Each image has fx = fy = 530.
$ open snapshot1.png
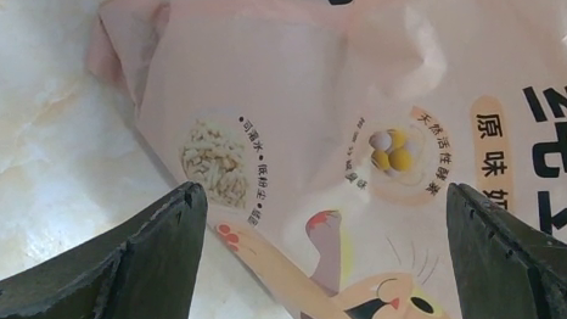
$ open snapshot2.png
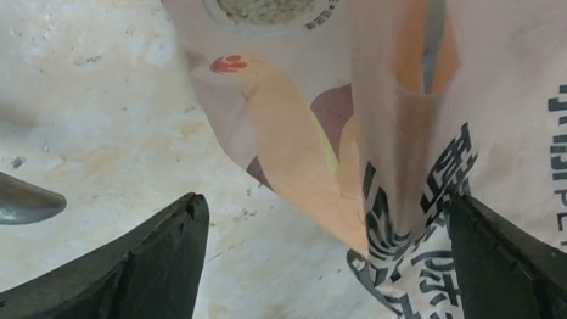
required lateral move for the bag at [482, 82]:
right
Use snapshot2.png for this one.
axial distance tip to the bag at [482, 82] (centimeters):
1.7
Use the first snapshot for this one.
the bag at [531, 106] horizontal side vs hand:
right
